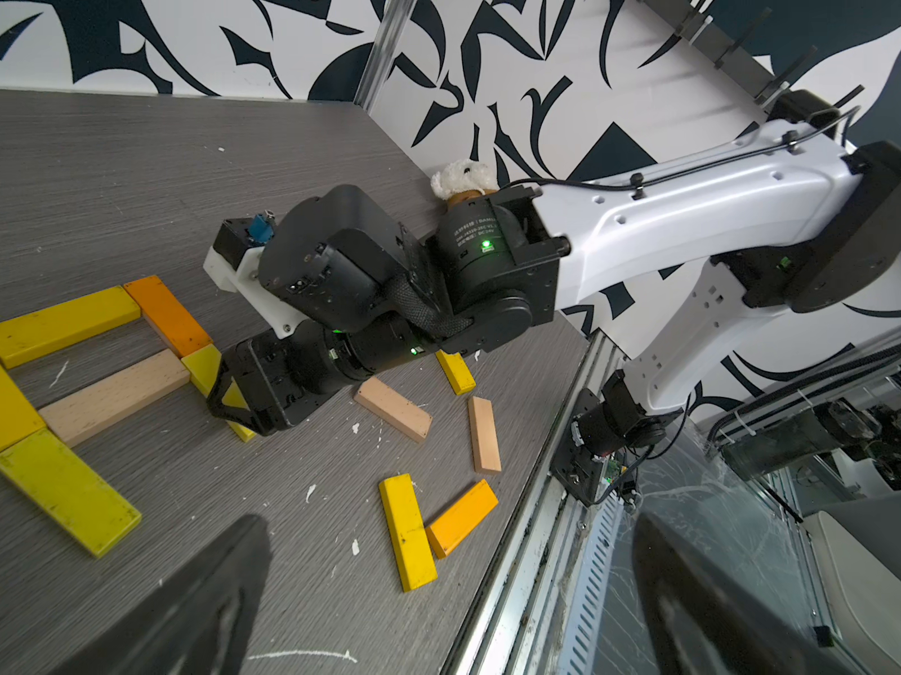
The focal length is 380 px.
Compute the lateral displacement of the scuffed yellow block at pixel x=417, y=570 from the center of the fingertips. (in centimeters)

2.0 cm to the left

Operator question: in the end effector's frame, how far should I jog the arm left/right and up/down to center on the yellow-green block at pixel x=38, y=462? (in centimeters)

26.4 cm to the left, then 9.9 cm down

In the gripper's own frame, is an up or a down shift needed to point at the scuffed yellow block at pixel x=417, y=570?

down

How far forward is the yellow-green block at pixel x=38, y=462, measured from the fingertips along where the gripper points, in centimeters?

12.0 cm

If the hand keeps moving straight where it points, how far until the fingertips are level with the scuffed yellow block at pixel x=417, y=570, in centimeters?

14.4 cm

